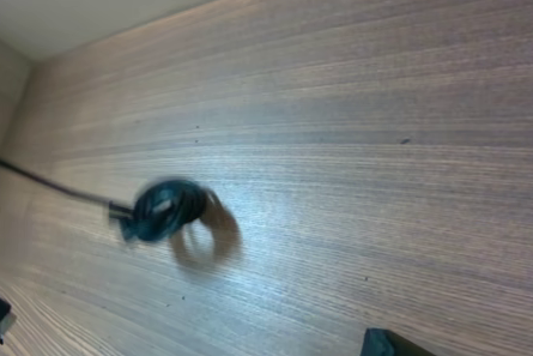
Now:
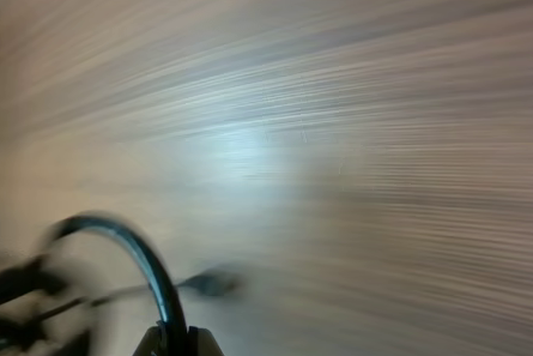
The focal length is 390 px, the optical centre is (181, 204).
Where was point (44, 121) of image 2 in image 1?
[85, 151]
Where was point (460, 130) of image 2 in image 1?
[371, 207]
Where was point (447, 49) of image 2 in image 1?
[371, 157]
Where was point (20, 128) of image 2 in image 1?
[61, 153]
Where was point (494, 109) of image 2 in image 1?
[391, 198]
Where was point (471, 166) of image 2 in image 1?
[374, 230]
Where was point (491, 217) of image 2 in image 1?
[380, 263]
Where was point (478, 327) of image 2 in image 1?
[363, 333]
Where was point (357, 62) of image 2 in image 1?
[320, 155]
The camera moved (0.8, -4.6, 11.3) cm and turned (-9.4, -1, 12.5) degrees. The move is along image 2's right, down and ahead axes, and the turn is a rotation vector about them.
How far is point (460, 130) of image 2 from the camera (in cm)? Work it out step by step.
Match in image 1: (371, 207)
Lens distortion: small
Corrected for the turn = (371, 207) rotated by (9.4, 1, -12.5) degrees = (373, 99)
Shift in x = 373 − 460 = -87 px
Pixels from centre = 373 − 181 = 192 px
Depth = (focal length × move right − pixels from centre × move ahead) / shift = (390 × 0.8 − 192 × 11.3) / (-87) = (312 − 2169.6) / (-87) = -1857.6 / (-87) = 21.4 cm
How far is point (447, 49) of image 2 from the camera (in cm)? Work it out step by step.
Match in image 1: (371, 157)
Lens distortion: small
Corrected for the turn = (371, 157) rotated by (9.4, 1, -12.5) degrees = (365, 46)
Shift in x = 365 − 447 = -82 px
Pixels from centre = 365 − 181 = 184 px
Depth = (focal length × move right − pixels from centre × move ahead) / shift = (390 × 0.8 − 184 × 11.3) / (-82) = (312 − 2079.2) / (-82) = -1767.2 / (-82) = 21.6 cm
